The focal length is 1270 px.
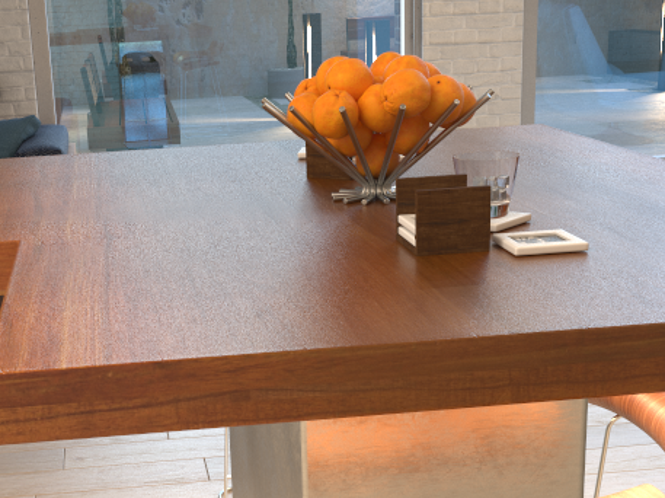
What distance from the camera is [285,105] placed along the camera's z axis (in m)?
6.91

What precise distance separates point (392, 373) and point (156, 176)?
4.11 ft

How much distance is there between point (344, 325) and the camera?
131 cm

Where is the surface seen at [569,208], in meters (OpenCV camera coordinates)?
(0.34, -0.05, 1.92)

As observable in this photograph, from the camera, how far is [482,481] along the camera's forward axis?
1.65 metres

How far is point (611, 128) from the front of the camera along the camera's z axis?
23.9ft

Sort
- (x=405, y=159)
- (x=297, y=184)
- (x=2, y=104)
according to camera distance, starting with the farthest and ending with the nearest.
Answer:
1. (x=2, y=104)
2. (x=297, y=184)
3. (x=405, y=159)

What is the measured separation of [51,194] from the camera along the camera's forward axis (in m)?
2.24

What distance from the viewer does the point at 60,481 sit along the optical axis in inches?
132

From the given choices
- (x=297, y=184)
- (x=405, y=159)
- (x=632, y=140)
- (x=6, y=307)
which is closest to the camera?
(x=6, y=307)

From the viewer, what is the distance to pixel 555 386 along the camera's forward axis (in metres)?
1.28

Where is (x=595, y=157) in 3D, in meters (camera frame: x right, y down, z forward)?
(0.48, -0.16, 2.42)

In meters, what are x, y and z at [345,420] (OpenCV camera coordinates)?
(0.02, 0.22, 1.60)

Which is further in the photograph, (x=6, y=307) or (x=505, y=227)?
(x=505, y=227)

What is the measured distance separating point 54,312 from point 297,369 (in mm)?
330

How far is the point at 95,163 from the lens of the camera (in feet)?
8.62

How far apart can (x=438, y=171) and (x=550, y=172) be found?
20cm

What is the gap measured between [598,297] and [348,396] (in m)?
0.32

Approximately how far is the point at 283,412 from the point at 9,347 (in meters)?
0.29

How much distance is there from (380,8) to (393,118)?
5072mm

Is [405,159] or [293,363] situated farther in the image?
[405,159]

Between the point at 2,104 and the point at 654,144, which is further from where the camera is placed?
the point at 654,144

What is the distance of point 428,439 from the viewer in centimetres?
162
